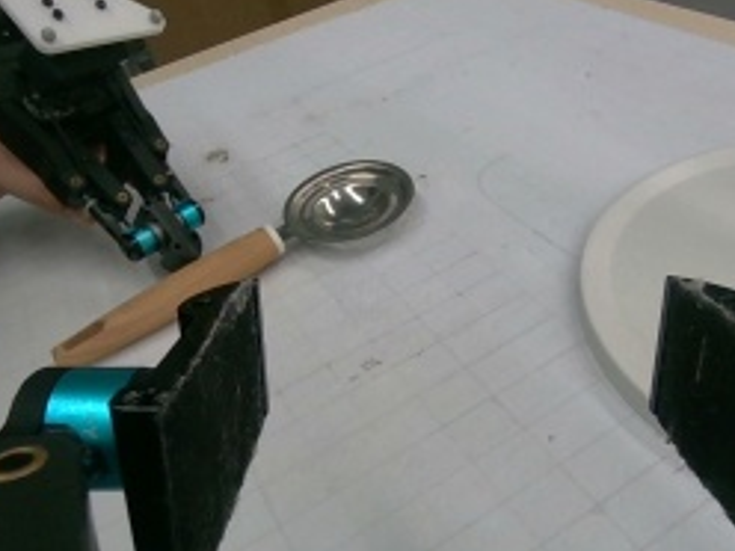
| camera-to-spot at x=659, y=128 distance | 37.4 cm. |
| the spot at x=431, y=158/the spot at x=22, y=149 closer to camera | The spot at x=22, y=149. |
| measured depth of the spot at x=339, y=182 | 37.6 cm. |
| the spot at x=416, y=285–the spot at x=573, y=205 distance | 9.6 cm. |
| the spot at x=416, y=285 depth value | 31.2 cm. |
